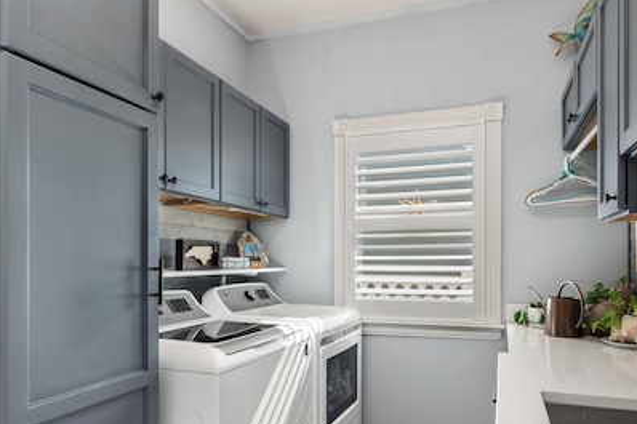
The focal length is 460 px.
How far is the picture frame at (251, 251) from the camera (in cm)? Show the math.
Edge pixels: (239, 236), (267, 264)
Actual span ≈ 26.8 cm
Span in the image = √((267 - 239)² + (264 - 236)²) = 40 px
Depth = focal length · actual span / span in the image = 460 · 26.8 / 40 = 308.2 cm
